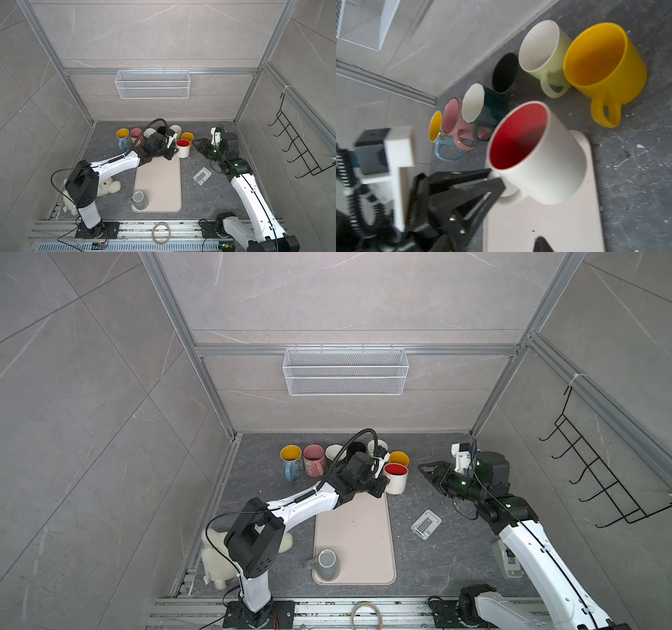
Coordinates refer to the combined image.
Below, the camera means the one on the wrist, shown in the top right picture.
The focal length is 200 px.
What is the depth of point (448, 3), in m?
0.512
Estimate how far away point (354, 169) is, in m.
0.182
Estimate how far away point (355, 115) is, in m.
0.757
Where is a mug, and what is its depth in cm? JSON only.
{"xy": [539, 156], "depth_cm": 17.9}
